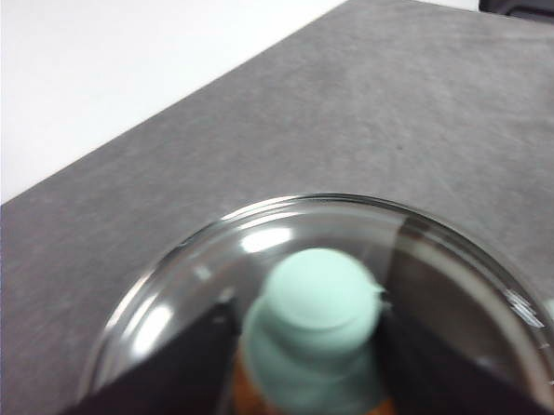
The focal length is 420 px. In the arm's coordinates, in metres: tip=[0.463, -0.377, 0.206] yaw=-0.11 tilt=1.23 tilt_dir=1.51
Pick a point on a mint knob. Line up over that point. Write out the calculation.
Mint knob: at (317, 308)
Going straight down, the gripper lands at: (304, 292)
Error right in the image ≈ 0.006 m
Error up in the image ≈ -0.023 m
Image right, in the arm's axes = (cos(yaw), sin(yaw)) = (cos(-0.11), sin(-0.11)) = (0.994, -0.110)
Image up, in the arm's axes = (-sin(yaw), cos(yaw)) = (0.110, 0.994)
Move = error right × image right + error up × image up = 0.006 × (0.994, -0.110) + (-0.023) × (0.110, 0.994) = (0.003, -0.024) m
New position = tip + move = (0.463, -0.377) + (0.003, -0.024) = (0.466, -0.401) m
Distance to move = √(0.003² + (-0.024)²) = 0.024 m
Lined up to begin with (within 0.02 m)? 0.024 ≥ 0.02, so no
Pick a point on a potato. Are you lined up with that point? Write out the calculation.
Potato: at (252, 403)
Going straight down, the gripper lands at: (304, 292)
Error right in the image ≈ -0.017 m
Error up in the image ≈ -0.027 m
Image right, in the arm's axes = (cos(yaw), sin(yaw)) = (cos(-0.11), sin(-0.11)) = (0.994, -0.110)
Image up, in the arm's axes = (-sin(yaw), cos(yaw)) = (0.110, 0.994)
Move = error right × image right + error up × image up = -0.017 × (0.994, -0.110) + (-0.027) × (0.110, 0.994) = (-0.020, -0.025) m
New position = tip + move = (0.463, -0.377) + (-0.020, -0.025) = (0.443, -0.402) m
Distance to move = √((-0.020)² + (-0.025)²) = 0.032 m
Lined up (within 0.02 m)? 0.032 ≥ 0.02, so no
